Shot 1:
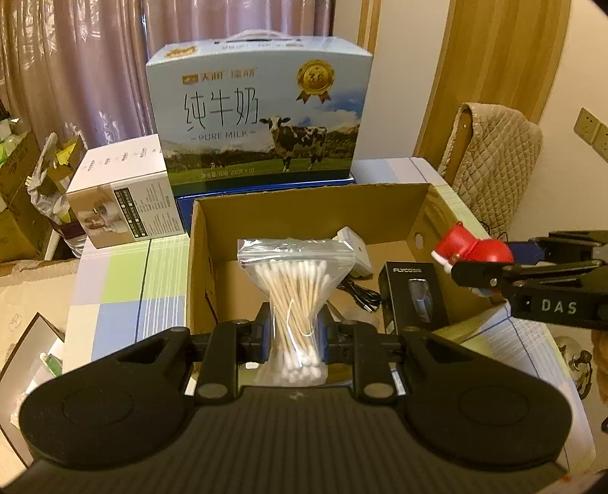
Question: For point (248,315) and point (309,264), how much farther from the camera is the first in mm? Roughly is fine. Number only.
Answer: 207

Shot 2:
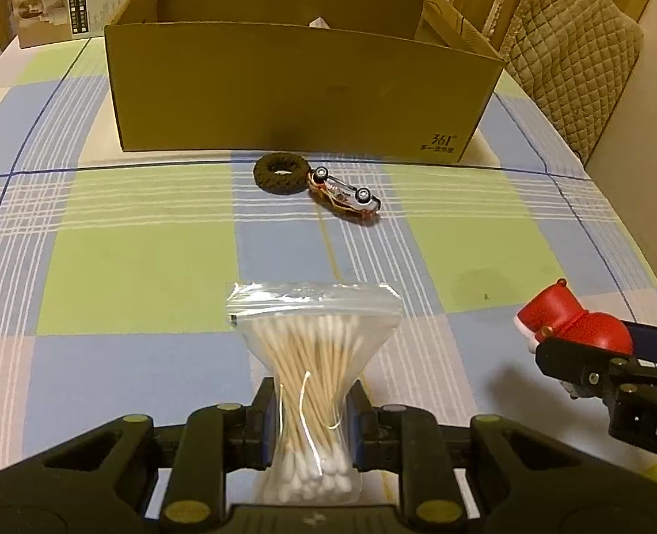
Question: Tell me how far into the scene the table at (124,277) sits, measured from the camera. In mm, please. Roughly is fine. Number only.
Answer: 276

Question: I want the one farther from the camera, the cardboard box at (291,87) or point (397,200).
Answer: point (397,200)

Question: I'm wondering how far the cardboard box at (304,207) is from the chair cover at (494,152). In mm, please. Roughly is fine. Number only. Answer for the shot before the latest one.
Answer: 608

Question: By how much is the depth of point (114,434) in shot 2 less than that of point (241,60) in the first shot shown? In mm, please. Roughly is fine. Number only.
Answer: 181

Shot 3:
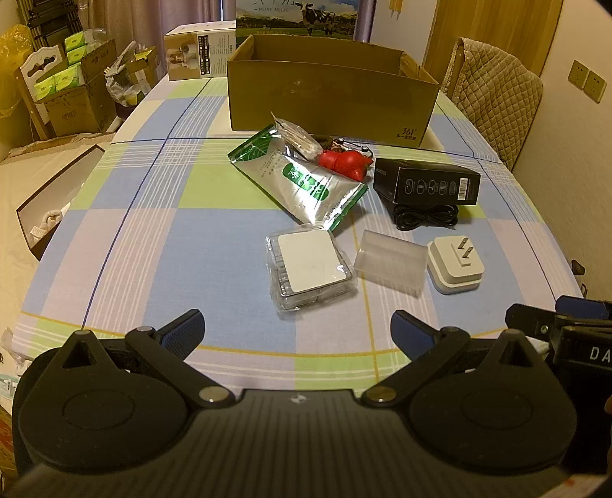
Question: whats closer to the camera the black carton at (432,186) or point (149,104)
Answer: black carton at (432,186)

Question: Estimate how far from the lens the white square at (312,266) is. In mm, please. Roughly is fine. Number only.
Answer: 250

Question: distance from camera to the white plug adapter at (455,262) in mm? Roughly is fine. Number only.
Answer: 269

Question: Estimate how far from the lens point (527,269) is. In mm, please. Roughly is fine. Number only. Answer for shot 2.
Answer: 352

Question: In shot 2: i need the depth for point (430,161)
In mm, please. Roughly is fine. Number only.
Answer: 413

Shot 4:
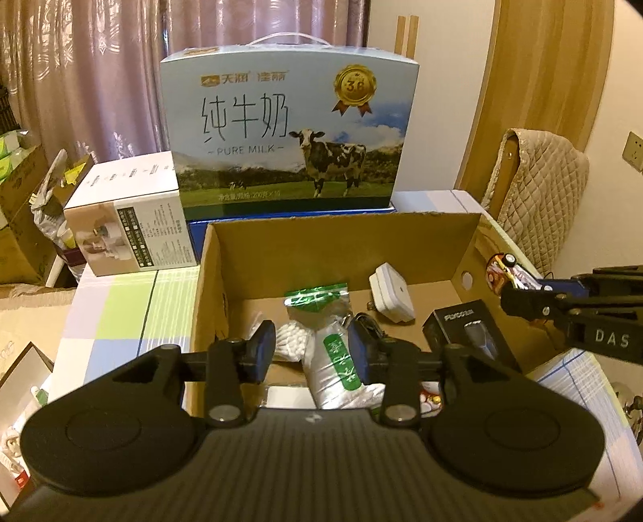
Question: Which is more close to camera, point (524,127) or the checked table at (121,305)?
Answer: checked table at (121,305)

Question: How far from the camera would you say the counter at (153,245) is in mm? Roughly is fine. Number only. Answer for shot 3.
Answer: 292

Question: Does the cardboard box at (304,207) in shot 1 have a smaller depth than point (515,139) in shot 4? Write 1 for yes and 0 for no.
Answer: 1

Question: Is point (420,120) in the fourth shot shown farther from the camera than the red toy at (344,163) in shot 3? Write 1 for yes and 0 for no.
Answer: 1

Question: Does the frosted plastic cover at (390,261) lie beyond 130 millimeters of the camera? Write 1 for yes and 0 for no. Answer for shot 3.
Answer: 1

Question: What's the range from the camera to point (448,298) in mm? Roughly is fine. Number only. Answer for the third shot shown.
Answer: 273

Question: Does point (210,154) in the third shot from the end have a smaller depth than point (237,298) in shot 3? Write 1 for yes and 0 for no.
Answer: 0

